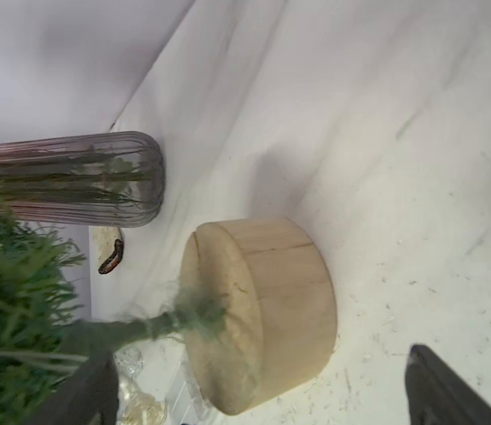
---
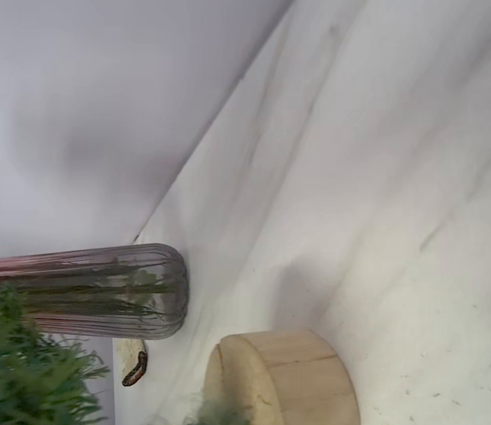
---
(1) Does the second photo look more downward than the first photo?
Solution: no
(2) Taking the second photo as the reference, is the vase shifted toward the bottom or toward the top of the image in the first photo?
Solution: toward the top
